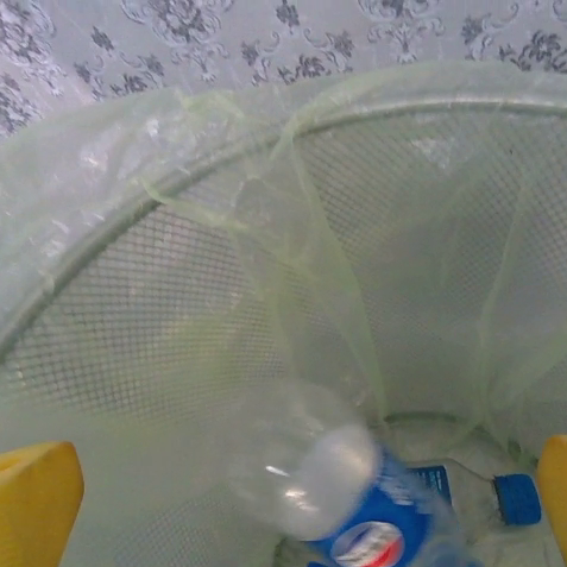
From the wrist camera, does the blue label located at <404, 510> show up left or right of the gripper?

right

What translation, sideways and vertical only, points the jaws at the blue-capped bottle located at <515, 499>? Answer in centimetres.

14.3 centimetres to the right / 19.6 centimetres down

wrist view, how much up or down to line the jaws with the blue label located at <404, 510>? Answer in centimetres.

9.7 centimetres down

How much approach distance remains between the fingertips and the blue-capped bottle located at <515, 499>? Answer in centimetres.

15.3 centimetres

